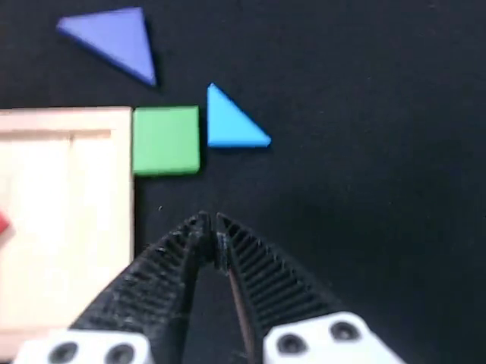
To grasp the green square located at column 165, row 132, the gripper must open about 35 mm.
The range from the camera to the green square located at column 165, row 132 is 190 mm.
